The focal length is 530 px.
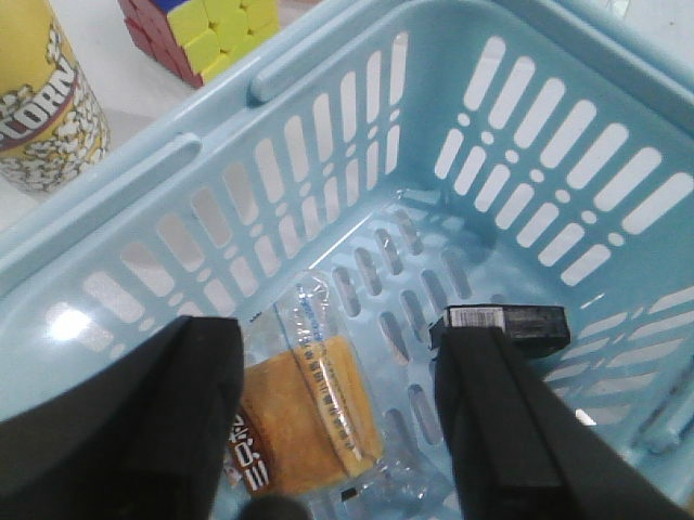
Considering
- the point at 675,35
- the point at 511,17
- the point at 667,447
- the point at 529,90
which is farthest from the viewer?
the point at 675,35

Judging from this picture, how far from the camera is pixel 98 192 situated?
0.206 meters

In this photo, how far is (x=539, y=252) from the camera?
36.3 centimetres

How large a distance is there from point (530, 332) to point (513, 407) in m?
0.243

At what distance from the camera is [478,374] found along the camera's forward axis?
0.097m

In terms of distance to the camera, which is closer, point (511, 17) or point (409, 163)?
point (511, 17)

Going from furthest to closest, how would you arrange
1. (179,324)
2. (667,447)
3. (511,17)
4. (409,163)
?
(409,163) → (511,17) → (667,447) → (179,324)

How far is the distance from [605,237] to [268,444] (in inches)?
8.86

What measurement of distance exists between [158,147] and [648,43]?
0.218m

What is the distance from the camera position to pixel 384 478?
33.1 centimetres

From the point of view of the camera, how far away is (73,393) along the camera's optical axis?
8.1cm

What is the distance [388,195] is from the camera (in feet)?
1.333

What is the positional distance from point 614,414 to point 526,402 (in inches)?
5.85

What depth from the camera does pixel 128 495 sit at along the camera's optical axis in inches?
2.92

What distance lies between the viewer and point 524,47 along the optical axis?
26.9 centimetres

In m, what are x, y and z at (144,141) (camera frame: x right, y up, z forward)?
(-0.081, 0.038, 0.213)

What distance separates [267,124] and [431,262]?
0.187 metres

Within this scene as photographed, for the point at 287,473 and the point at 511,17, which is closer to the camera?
the point at 511,17

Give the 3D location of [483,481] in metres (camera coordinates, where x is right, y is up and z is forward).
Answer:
(0.020, -0.037, 0.080)

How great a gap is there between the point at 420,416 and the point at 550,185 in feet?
0.546

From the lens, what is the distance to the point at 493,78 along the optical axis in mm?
296

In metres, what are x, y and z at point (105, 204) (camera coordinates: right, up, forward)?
(-0.094, 0.012, 0.208)

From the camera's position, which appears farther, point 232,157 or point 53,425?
point 232,157
